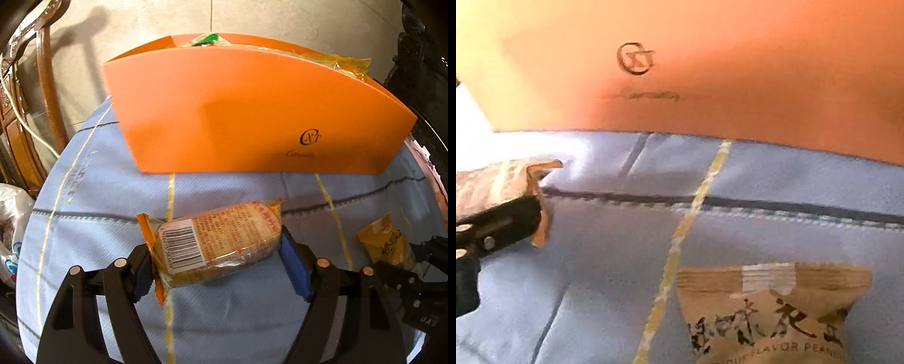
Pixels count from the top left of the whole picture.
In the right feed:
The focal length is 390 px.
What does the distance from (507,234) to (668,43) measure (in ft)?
0.360

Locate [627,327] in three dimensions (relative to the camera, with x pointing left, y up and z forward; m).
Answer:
(0.022, -0.055, 0.147)

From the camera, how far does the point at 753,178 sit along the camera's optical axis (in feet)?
0.591

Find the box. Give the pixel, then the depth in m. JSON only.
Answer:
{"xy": [768, 38], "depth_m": 0.154}

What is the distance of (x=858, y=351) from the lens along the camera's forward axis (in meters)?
0.114

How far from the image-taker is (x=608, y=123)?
233 millimetres

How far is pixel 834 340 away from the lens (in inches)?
3.69

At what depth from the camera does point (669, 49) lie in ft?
0.586

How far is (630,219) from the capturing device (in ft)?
0.605

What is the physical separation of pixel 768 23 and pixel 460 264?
147 mm

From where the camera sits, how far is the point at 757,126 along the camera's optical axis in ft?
0.624

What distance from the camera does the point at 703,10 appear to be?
0.514 feet

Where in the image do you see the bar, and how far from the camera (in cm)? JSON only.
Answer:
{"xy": [472, 188], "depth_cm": 18.8}

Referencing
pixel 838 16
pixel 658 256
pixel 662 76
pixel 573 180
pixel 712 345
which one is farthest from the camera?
pixel 573 180

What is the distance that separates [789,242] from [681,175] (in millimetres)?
66

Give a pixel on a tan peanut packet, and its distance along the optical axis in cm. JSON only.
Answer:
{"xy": [774, 333], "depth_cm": 9.6}

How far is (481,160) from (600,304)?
177mm

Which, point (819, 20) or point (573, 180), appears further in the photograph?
point (573, 180)

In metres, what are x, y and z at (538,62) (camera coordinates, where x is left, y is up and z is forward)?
(0.085, 0.074, 0.217)

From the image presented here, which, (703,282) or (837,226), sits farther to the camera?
(837,226)
